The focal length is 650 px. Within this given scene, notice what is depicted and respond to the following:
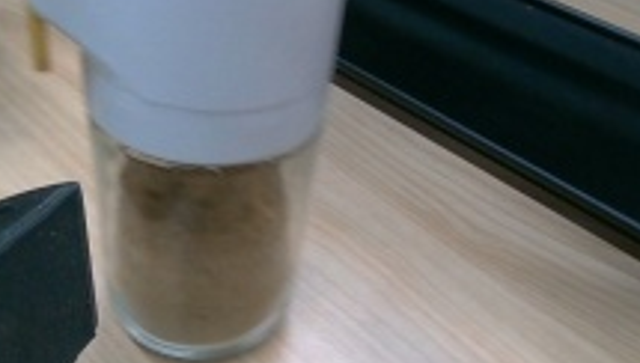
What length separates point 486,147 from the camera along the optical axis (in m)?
0.215

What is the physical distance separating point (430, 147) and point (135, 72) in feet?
0.471

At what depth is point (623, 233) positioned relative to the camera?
0.198 m

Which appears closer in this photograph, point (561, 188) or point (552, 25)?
point (561, 188)

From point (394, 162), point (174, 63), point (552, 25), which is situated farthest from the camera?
point (552, 25)

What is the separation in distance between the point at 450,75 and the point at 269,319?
14.2 centimetres

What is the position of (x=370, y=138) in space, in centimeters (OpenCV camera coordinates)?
(1.8, -1.5, 22.6)

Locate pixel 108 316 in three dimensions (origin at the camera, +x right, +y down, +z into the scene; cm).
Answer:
(-4.9, 3.1, 15.2)

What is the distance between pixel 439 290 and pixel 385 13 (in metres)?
0.160

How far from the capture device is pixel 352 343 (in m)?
0.156

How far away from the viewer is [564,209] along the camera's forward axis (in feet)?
0.686

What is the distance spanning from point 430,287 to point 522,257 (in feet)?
0.109

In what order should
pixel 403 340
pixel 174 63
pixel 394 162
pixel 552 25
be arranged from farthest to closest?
pixel 552 25, pixel 394 162, pixel 403 340, pixel 174 63

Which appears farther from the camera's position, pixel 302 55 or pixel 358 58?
pixel 358 58

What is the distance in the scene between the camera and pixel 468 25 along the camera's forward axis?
293 mm

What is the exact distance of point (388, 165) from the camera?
216 mm

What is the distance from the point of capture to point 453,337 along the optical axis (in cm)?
16.1

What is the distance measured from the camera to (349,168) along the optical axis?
0.692 feet

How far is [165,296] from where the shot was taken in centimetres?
13.3

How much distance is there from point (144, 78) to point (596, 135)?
18.3 centimetres

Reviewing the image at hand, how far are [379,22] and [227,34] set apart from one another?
0.660ft

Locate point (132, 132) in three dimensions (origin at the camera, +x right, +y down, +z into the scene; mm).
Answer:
(-31, -8, 107)

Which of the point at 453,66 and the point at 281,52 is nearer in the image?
the point at 281,52
